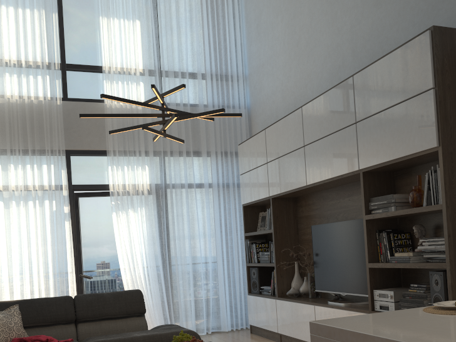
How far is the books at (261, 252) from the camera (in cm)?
708.6
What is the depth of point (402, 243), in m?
4.418
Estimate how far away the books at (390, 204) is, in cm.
446.8
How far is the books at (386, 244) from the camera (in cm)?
460.5
